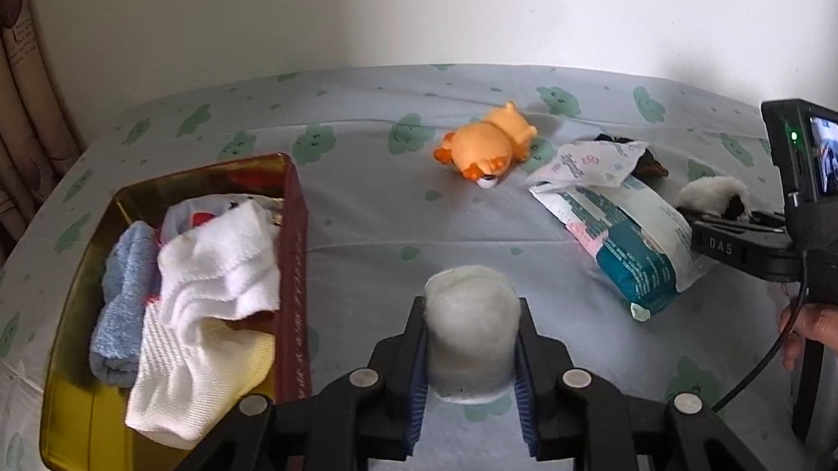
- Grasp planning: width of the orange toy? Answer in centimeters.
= 4.6
